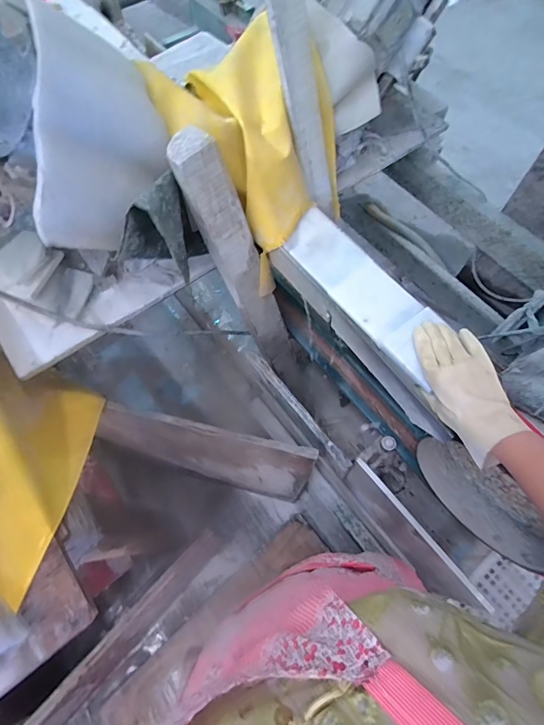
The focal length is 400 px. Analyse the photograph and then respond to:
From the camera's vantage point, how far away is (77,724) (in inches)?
39.97

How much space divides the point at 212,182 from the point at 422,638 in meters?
0.56

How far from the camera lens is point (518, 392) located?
0.64 metres

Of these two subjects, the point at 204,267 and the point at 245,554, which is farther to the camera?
the point at 245,554

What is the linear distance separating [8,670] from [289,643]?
15.00 inches

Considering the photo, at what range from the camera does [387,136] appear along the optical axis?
861 mm

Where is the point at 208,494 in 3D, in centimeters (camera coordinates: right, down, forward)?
(-18.9, 39.2, 119.8)

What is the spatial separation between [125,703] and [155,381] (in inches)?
34.54

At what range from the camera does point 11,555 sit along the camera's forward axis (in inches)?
18.84

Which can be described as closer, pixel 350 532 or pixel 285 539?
pixel 350 532

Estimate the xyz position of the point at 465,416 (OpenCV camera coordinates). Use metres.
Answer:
(0.244, 0.068, 0.508)

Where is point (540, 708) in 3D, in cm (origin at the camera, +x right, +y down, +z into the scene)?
(12.1, 15.6, 18.2)

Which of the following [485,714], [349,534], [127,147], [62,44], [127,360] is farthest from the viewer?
[127,360]

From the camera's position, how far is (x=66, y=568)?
477 mm

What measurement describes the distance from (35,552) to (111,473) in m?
0.81

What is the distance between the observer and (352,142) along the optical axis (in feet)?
2.50

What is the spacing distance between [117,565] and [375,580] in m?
0.68

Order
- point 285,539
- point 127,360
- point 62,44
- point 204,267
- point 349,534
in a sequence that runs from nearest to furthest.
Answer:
point 62,44 < point 204,267 < point 349,534 < point 285,539 < point 127,360

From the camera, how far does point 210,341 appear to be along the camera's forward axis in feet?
4.13

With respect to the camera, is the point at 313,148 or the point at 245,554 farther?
the point at 245,554

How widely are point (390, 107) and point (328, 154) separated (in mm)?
420

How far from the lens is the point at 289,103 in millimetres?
611

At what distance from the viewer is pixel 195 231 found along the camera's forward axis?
26.10 inches
